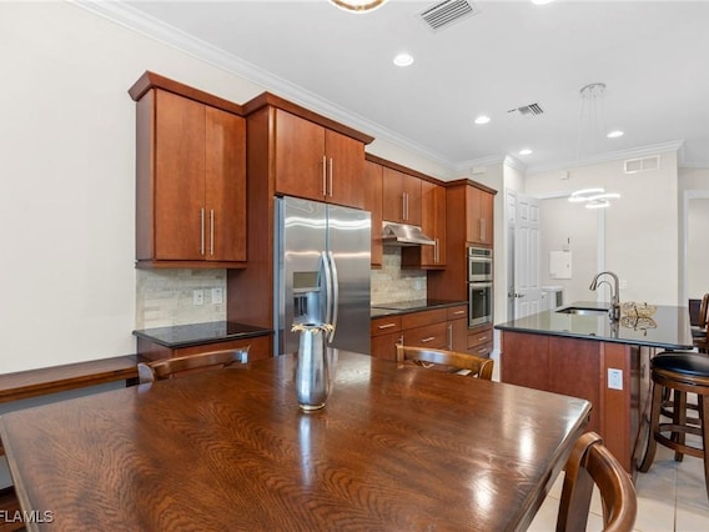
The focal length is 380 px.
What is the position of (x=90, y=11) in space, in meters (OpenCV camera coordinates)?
(-1.64, -1.59, 2.44)

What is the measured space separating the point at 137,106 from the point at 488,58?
2.61m

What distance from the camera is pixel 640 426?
2.63 meters

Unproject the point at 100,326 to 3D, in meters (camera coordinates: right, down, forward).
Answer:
(-1.60, 0.38, 2.46)

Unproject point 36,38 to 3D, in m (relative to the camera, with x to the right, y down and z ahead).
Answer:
(-1.82, -1.31, 2.26)

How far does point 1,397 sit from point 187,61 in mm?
2421

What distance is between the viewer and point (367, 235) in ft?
11.1

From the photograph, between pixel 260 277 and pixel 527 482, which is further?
pixel 260 277

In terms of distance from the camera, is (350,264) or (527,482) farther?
(350,264)

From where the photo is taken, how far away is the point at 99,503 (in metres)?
0.71

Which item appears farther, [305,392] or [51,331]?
[51,331]

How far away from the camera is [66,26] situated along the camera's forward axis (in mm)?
2364

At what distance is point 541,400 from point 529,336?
145 centimetres

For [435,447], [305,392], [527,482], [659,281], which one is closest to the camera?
[527,482]

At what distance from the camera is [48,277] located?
2275 millimetres

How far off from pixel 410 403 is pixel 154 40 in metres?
2.97

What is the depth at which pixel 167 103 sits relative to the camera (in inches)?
98.4

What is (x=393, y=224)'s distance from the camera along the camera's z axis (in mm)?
4296

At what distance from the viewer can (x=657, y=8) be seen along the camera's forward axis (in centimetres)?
238

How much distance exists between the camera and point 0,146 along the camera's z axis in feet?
7.01

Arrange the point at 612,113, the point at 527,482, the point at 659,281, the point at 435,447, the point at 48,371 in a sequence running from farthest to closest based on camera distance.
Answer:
the point at 659,281 → the point at 612,113 → the point at 48,371 → the point at 435,447 → the point at 527,482

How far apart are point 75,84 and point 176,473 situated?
2587 mm

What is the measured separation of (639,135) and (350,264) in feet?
13.7
